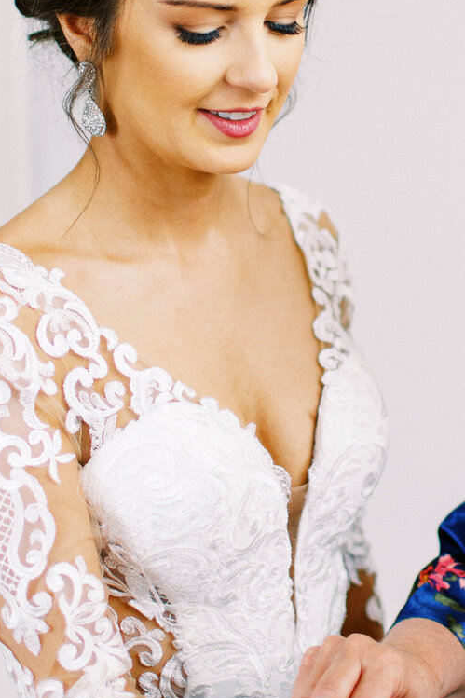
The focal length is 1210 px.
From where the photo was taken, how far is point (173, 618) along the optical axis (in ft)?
4.13

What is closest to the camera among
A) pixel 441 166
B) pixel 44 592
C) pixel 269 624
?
pixel 44 592

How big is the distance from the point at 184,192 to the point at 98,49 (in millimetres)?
197

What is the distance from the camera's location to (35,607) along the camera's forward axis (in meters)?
1.08

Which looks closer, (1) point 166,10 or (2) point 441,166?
(1) point 166,10

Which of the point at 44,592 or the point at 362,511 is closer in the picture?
the point at 44,592

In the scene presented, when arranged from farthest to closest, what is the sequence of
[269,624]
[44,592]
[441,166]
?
[441,166] → [269,624] → [44,592]

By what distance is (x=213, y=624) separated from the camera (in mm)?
1260

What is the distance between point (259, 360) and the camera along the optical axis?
137cm

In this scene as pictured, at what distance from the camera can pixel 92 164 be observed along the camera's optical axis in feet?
4.31

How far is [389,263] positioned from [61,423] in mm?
919

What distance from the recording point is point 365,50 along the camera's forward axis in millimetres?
1875

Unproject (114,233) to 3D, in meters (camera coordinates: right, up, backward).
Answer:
(-0.12, 0.12, -1.30)

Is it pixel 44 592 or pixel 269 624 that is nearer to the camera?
pixel 44 592

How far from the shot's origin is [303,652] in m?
1.30

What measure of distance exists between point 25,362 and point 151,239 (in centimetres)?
25

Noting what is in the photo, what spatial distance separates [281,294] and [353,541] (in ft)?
1.02

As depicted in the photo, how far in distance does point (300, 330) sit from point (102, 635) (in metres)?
0.48

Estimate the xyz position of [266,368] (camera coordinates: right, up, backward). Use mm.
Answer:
(40, -22, -1374)

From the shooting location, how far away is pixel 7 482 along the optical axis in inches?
42.8

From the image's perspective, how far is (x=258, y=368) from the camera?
1.37m

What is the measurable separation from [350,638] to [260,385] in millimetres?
329

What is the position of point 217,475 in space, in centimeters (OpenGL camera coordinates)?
(-1, -13, -121)
